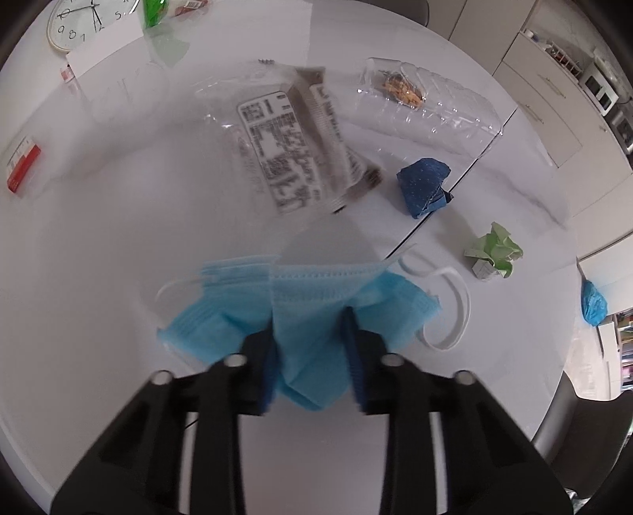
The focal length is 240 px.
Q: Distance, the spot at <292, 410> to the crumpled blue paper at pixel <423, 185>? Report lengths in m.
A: About 0.153 meters.
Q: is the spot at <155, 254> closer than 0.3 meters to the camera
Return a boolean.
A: True
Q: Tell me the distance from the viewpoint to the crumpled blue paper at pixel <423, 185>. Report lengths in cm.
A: Its depth is about 13.9 centimeters.
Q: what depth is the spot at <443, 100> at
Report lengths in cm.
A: The spot at <443, 100> sits about 21.7 centimeters away.
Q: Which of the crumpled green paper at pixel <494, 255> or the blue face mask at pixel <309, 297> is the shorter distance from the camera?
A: The blue face mask is nearer the lens.
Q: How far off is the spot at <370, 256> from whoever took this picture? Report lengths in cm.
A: Depth: 14.3 centimeters.
